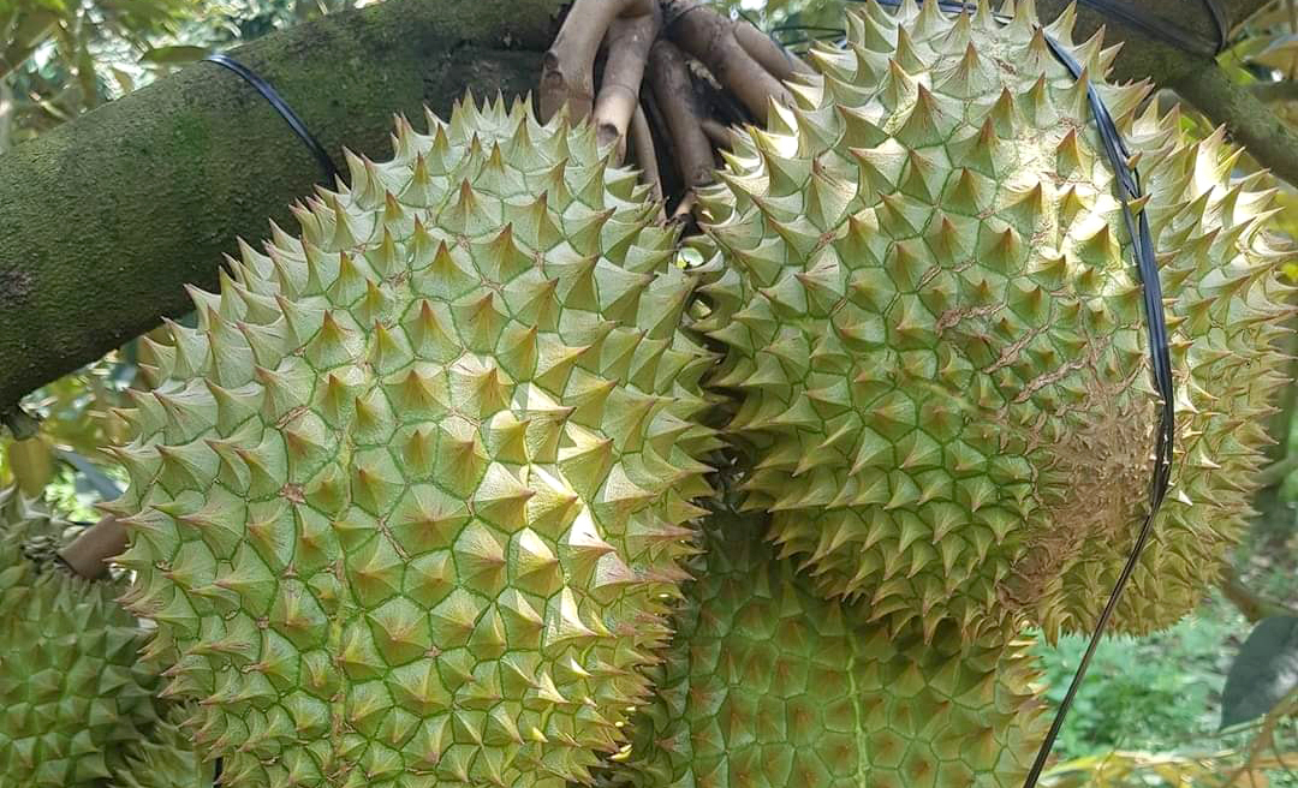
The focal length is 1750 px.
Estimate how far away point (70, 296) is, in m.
0.60
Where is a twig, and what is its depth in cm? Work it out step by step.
Position in the image: (680, 113)
Edge pixels: (660, 39), (701, 185)
Size in the image = √((701 − 660)² + (185 − 39)²) = 152 px
Actual size ≈ 5.7 cm
Depth = focal length × actual size / size in the image = 1750 × 5.7 / 152 = 65.6 cm
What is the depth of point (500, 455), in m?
0.51
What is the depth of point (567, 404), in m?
0.53
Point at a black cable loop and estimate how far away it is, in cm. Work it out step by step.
Position in the image: (281, 112)
Edge pixels: (218, 52), (338, 177)
Size in the image = √((338 − 218)² + (177 − 52)²) = 173 px
Actual size ≈ 6.3 cm
Depth = focal length × actual size / size in the image = 1750 × 6.3 / 173 = 63.7 cm
